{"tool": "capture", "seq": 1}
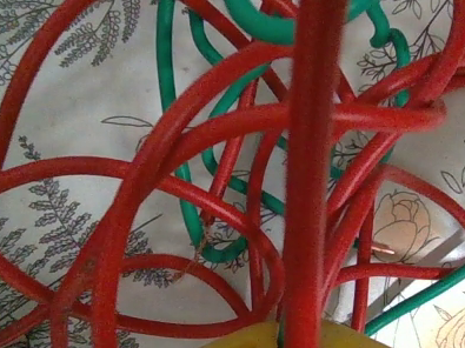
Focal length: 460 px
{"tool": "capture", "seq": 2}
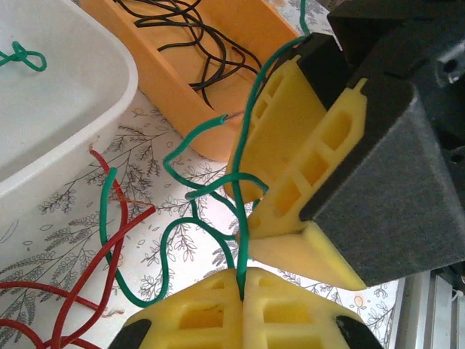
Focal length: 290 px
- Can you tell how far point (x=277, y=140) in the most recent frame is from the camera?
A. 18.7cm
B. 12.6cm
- B.
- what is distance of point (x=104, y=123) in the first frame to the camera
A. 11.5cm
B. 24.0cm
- A.
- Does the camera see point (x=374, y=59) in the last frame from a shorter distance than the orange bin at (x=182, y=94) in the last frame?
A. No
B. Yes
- B.
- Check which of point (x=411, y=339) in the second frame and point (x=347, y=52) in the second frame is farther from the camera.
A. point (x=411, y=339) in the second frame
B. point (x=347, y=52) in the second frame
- A.
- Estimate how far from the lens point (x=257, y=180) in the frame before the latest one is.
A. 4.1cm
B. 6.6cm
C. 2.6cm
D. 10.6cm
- D.
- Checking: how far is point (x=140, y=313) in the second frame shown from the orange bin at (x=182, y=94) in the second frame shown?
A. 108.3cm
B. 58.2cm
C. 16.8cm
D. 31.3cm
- C.
